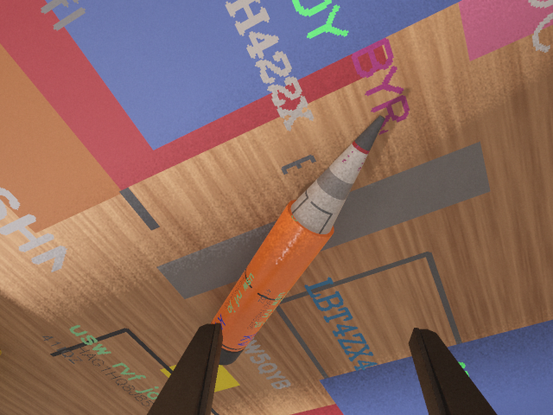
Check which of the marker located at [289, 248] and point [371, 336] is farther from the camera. Point [371, 336].
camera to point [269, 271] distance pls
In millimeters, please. 111 millimeters.
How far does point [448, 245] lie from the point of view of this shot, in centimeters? 12.3 centimeters.
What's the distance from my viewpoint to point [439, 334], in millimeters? 147 millimeters.
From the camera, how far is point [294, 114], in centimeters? 10.0 centimeters.
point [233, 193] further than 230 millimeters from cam No.
